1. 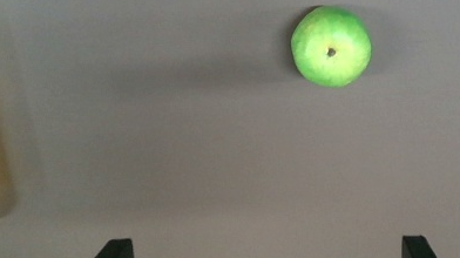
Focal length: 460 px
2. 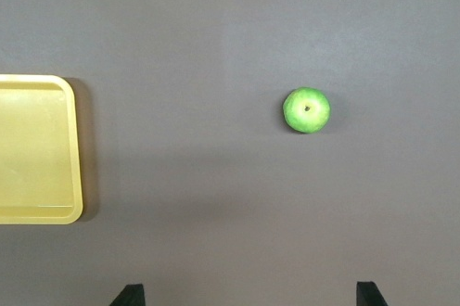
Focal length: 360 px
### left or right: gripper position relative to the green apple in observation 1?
Left

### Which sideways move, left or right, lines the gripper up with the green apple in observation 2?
Right

